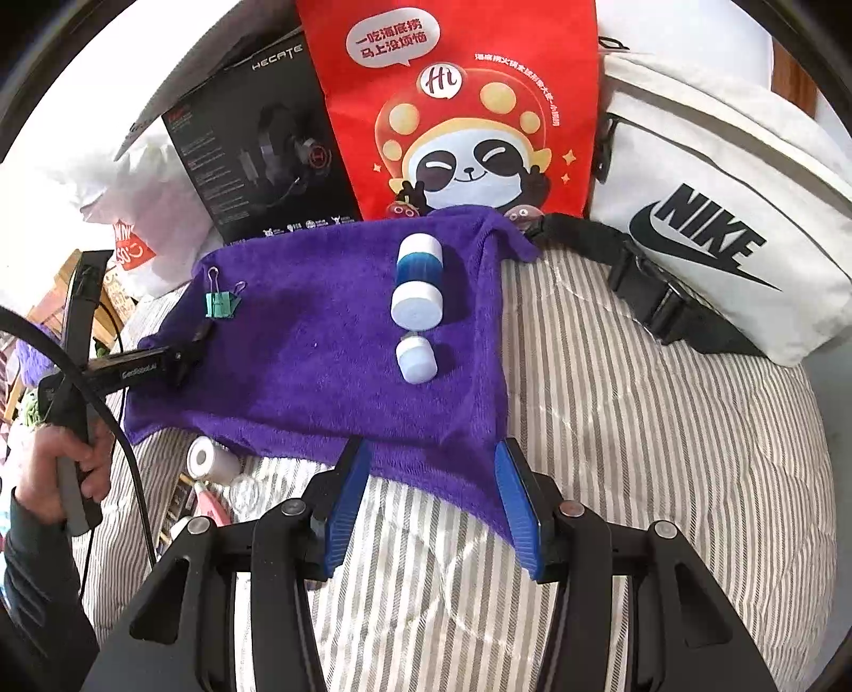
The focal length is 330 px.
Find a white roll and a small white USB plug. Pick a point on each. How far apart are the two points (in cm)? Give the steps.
White roll: at (205, 461), depth ~ 17.5 cm
Small white USB plug: at (417, 361), depth ~ 20.0 cm
Difference across the image ~ 15.9 cm
Depth difference = 20.0 - 17.5 = 2.5 cm
Total distance = sqrt(difference across the image**2 + depth difference**2) = sqrt(15.9**2 + 2.5**2) = 16.1 cm
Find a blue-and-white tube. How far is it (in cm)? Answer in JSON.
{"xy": [418, 290], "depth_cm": 21.4}
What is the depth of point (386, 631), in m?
0.133
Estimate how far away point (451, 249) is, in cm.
27.1
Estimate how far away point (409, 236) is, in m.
0.274
